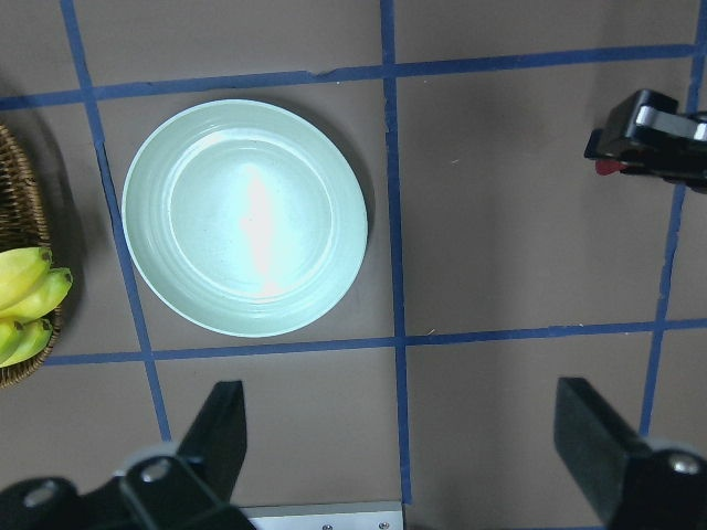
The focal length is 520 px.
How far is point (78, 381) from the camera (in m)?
0.50
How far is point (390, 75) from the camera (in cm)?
40.1
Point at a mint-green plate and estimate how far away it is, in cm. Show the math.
Position in the image: (244, 209)
Opposite edges: (132, 162), (355, 274)
Apparent size = √((355 − 132)² + (274 − 162)²) = 250 px
True size ≈ 19.6 cm
Depth = focal length × true size / apparent size = 520 × 19.6 / 250 = 40.8 cm
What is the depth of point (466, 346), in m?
0.48
